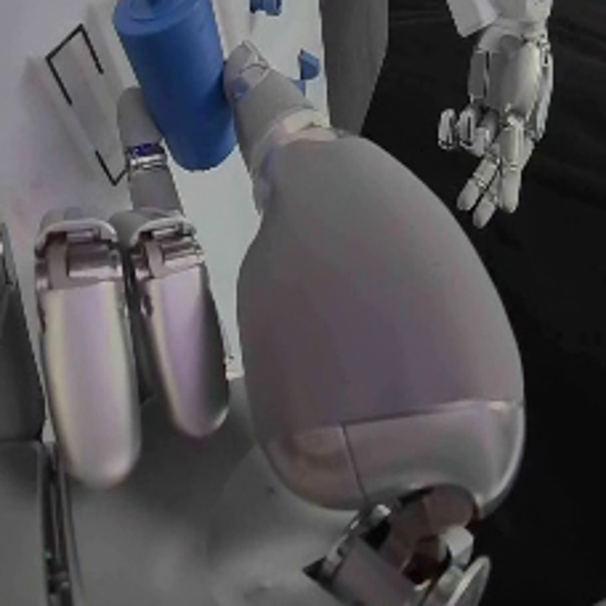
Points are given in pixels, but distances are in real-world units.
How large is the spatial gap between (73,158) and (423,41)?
1511 millimetres

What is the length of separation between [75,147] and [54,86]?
0.024 metres

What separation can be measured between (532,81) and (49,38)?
0.378 meters

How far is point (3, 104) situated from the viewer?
86mm

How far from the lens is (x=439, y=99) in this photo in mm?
1115

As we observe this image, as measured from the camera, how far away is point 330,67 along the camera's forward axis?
387mm

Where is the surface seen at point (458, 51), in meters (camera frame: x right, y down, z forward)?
(0.664, -0.757, 1.225)

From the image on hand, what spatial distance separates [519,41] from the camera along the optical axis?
28.0cm

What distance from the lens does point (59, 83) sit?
97mm

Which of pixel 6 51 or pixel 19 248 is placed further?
pixel 19 248

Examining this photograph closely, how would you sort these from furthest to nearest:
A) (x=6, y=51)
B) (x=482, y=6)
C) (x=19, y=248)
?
(x=482, y=6) > (x=19, y=248) > (x=6, y=51)

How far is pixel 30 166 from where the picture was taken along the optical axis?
0.343 ft

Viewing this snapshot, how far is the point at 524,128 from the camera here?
0.311 metres

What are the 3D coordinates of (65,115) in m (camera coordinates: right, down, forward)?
(-0.094, -0.055, 0.111)

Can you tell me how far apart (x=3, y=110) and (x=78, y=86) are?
0.107 ft

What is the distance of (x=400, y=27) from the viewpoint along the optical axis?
1.289 metres

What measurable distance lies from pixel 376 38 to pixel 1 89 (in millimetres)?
651

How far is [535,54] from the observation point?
0.271 m

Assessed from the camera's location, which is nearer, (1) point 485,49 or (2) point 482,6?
(2) point 482,6

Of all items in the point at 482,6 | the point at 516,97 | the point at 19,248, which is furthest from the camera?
the point at 516,97

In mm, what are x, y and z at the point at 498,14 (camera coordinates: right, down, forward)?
(184, -187, 249)

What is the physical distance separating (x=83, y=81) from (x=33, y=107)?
24 mm

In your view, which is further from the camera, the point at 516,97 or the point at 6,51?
the point at 516,97
